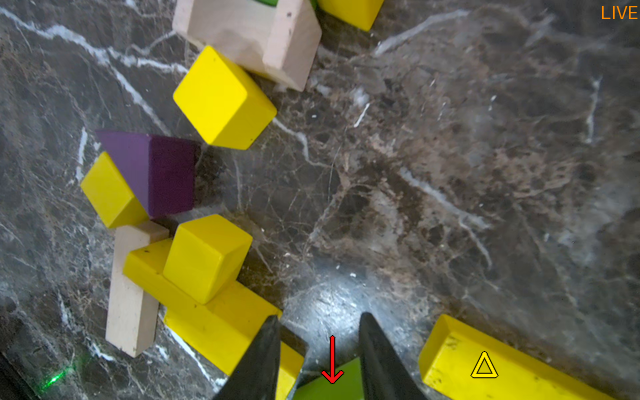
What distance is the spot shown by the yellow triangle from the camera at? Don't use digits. ten centimetres
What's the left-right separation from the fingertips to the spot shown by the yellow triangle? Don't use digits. right: seven centimetres
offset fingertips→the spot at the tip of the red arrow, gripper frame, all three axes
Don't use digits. right: one centimetre / down: five centimetres / forward: one centimetre
